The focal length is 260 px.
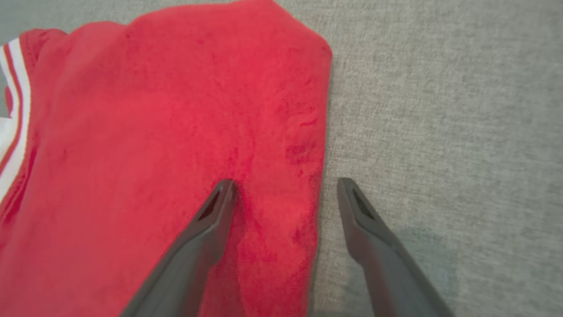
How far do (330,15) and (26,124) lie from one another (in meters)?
0.185

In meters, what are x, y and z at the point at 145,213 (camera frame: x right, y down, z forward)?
(-0.060, 0.025, 0.112)

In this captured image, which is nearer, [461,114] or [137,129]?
[461,114]

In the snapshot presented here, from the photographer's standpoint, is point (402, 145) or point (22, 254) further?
point (22, 254)

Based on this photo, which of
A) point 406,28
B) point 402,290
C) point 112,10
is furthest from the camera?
point 112,10

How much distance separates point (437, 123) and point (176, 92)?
110mm

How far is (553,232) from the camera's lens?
8.3cm

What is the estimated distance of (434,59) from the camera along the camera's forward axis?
10.6 centimetres

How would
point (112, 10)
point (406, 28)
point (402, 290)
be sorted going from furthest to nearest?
1. point (112, 10)
2. point (406, 28)
3. point (402, 290)

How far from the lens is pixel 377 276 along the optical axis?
0.224 feet

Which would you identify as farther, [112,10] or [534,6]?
[112,10]

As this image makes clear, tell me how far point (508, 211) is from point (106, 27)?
195 mm

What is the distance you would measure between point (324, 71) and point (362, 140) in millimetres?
32

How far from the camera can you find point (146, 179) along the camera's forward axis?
0.376ft

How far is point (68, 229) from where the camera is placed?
0.122 metres

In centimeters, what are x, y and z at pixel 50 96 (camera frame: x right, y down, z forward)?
(-13.4, -3.6, 14.4)

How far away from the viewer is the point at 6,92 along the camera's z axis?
16.1 cm

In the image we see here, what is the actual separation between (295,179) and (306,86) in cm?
3.8

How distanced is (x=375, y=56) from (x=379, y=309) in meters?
0.097

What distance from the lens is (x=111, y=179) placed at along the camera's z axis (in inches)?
4.69

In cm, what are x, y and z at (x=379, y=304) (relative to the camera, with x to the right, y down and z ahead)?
(2.5, 3.8, 6.5)

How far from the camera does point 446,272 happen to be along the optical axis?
8.9 centimetres

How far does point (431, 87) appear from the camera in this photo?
0.103m
